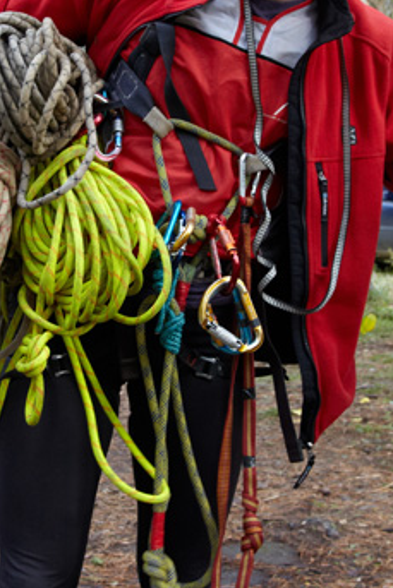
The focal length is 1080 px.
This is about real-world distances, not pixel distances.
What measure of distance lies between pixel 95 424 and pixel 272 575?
2231 mm

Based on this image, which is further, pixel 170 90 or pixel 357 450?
pixel 357 450

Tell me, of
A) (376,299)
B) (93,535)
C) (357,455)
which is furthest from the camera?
(376,299)

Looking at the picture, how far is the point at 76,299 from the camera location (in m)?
1.66

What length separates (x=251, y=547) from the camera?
195cm

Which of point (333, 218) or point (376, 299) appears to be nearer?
point (333, 218)

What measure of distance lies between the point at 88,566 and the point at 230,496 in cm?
193

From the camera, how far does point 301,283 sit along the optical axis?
1.89m

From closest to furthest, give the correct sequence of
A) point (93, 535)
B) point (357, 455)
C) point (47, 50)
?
1. point (47, 50)
2. point (93, 535)
3. point (357, 455)

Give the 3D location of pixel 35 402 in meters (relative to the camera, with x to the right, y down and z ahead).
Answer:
(-0.25, 0.16, 1.66)

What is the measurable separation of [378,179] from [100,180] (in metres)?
0.53

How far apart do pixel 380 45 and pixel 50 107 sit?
0.64 metres

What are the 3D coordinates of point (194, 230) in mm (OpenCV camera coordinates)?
(-3, -106, 1793)

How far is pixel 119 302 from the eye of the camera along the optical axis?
170 cm

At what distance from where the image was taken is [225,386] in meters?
1.87

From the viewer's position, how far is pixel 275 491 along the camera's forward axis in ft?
15.4

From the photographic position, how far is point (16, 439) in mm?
1708

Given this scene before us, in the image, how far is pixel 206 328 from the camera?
1.79m

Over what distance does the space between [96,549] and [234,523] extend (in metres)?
0.59

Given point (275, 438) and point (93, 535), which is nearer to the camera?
point (93, 535)

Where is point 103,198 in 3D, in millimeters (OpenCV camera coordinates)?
(-148, -154, 1721)

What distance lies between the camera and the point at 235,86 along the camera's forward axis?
1.85 metres

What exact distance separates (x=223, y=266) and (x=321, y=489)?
3.01 metres
